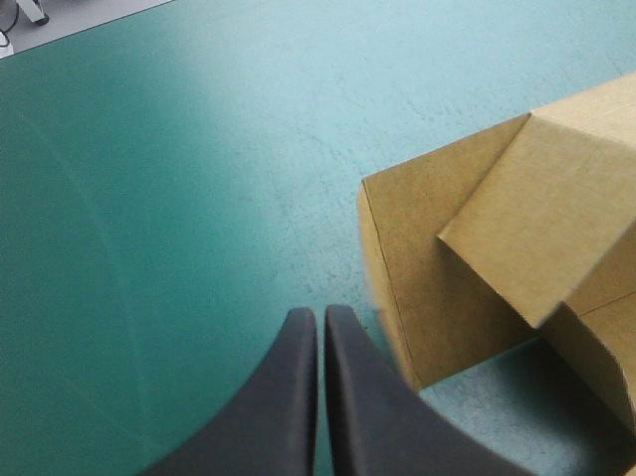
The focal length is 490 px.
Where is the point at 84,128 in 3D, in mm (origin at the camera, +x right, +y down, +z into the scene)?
(-230, -108, 481)

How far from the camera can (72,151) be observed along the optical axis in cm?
47.2

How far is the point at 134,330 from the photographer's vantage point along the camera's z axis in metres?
0.399

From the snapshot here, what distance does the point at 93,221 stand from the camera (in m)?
0.440

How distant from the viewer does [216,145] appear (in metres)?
0.461

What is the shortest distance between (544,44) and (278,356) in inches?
19.37

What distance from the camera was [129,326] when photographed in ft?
1.313

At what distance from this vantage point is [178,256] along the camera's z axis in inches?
16.54

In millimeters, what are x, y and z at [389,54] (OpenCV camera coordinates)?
(72, -185, 486)

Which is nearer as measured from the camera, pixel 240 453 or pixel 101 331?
pixel 240 453

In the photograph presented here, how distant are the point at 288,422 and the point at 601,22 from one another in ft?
1.803

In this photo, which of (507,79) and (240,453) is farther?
(507,79)

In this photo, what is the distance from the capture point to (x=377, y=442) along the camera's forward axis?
66 millimetres

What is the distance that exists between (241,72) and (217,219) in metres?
0.165

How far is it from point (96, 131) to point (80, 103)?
42 millimetres

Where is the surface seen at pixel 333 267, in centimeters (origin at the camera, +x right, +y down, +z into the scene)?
(1.3, 2.4, 40.5)

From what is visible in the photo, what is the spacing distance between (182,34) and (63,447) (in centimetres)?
40.4

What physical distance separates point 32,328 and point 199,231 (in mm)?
153

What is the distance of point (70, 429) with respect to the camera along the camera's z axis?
373 millimetres

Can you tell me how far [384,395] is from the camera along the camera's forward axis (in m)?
0.080
